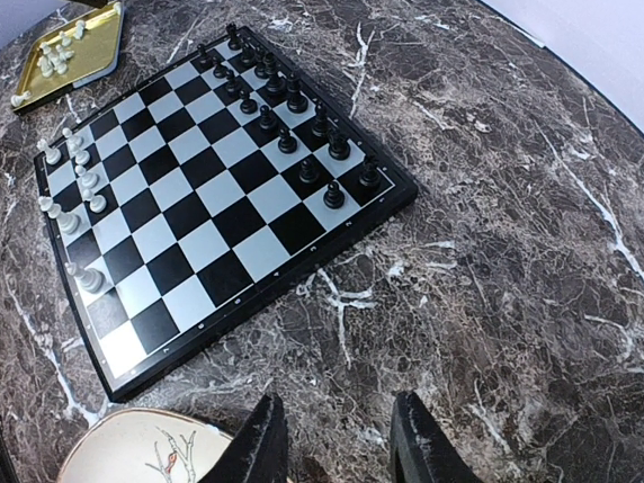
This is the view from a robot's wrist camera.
Prompt: Advance the TCP 0.45 m along its approach direction: would it remain short of the black-and-grey chequered board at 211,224? Reply YES or NO.
Response: NO.

Prompt: Forward gap along the tool axis between gripper tips and the white pawn at 89,279 (meters)? Reply in plain English.
Response: Depth-wise, along the approach, the white pawn at 89,279 lies in front of the fingers by 0.144 m.

Prompt: State whether the white pawn at 89,279 appears left or right of the gripper. Reply in plain English.
Response: From the hand's current position, the white pawn at 89,279 is to the left.

Prompt: For the next grasp on the black-and-grey chequered board, shift left or shift right? Reply in plain English.
Response: The black-and-grey chequered board lies to the gripper's left.

